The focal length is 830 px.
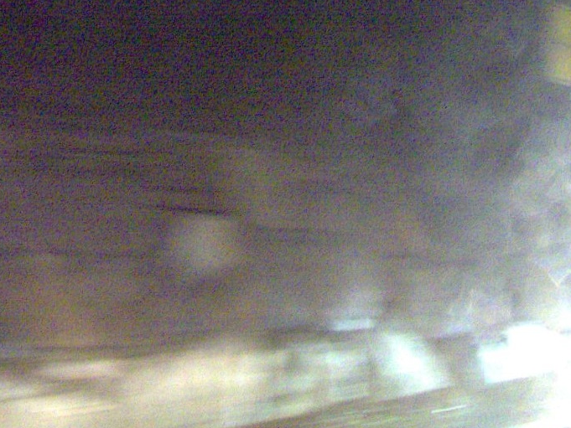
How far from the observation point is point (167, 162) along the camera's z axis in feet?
21.7

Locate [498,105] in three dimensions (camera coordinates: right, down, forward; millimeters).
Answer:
(4355, -2113, 17382)

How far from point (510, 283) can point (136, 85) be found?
5.28 m

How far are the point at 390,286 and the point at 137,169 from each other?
9.60 feet

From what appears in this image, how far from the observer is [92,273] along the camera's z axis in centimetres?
601

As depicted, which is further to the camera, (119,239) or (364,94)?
(364,94)

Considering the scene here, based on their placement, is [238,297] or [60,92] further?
[60,92]

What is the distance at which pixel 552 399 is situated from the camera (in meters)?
8.42

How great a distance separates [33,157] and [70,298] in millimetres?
1010

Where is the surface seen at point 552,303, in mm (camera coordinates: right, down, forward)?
(3174, 1039, 9987)

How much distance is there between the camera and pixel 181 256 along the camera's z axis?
6539 millimetres

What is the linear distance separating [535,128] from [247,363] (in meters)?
12.3

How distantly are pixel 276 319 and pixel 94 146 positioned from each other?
2.08m

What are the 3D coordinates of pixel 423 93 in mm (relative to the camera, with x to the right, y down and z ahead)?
(2392, -2008, 14731)

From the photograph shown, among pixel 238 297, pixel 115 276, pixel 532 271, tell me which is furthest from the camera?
pixel 532 271

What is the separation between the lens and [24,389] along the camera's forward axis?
18.0 ft

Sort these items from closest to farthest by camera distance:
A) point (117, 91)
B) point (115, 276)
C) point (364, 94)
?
1. point (115, 276)
2. point (117, 91)
3. point (364, 94)

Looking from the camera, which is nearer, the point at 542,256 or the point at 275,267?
the point at 275,267

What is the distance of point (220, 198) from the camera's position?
22.5 ft

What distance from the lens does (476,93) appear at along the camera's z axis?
17.9 metres

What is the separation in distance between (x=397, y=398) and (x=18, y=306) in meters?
3.75

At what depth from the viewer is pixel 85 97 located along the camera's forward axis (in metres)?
10.1

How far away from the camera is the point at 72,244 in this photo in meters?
5.99
